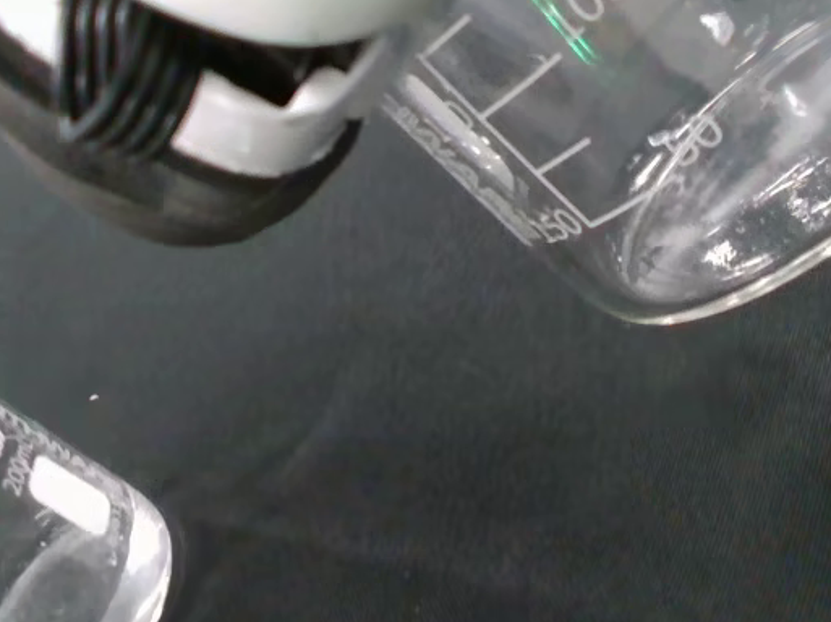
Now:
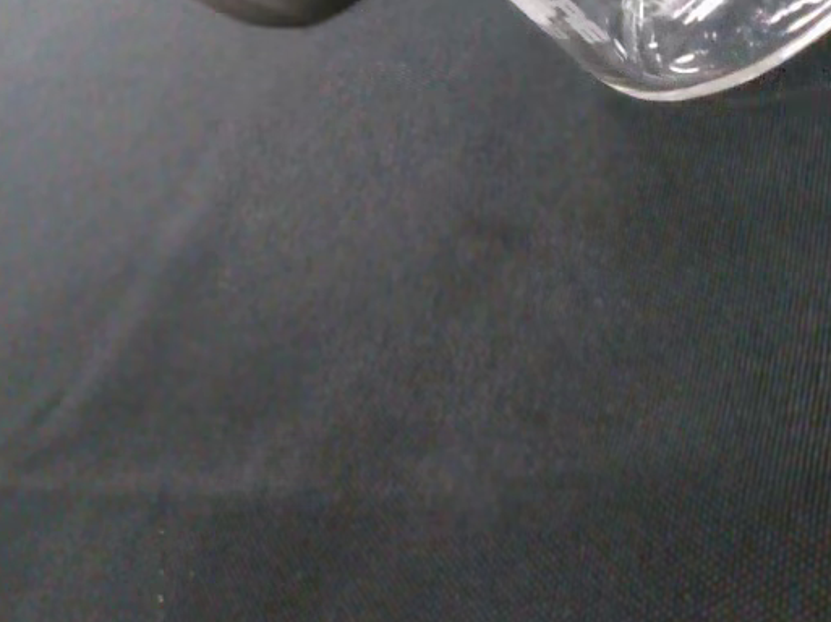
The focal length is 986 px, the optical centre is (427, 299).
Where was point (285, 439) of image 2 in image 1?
[551, 539]
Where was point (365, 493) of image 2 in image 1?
[648, 615]
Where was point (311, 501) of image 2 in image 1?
[586, 611]
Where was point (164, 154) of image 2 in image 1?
[392, 211]
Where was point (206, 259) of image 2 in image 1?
[447, 331]
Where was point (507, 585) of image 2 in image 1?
out of view
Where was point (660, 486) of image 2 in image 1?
out of view
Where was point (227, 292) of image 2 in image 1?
[473, 369]
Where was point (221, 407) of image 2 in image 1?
[475, 490]
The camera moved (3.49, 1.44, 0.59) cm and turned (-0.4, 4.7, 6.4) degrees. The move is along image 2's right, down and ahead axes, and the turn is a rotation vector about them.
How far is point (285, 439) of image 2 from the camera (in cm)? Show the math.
Match in image 1: (551, 539)
Lens distortion: small
With the camera's turn undone = (551, 539) rotated by (0.4, -4.7, -6.4) degrees = (495, 519)
Parallax in x = 495 - 285 = 210 px
Pixels from centre = 495 - 427 = 68 px
Depth = (focal length * move right - pixels from centre * move ahead) / parallax = (986 * 3.49 - 68 * 0.59) / 210 = (3441.14 - 40.12) / 210 = 3401.02 / 210 = 16.2 cm
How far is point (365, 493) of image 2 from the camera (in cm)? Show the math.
Match in image 1: (648, 615)
Lens distortion: small
With the camera's turn undone = (648, 615) rotated by (0.4, -4.7, -6.4) degrees = (597, 581)
Parallax in x = 597 - 365 = 232 px
Pixels from centre = 597 - 427 = 170 px
Depth = (focal length * move right - pixels from centre * move ahead) / parallax = (986 * 3.49 - 170 * 0.59) / 232 = (3441.14 - 100.3) / 232 = 3340.84 / 232 = 14.4 cm
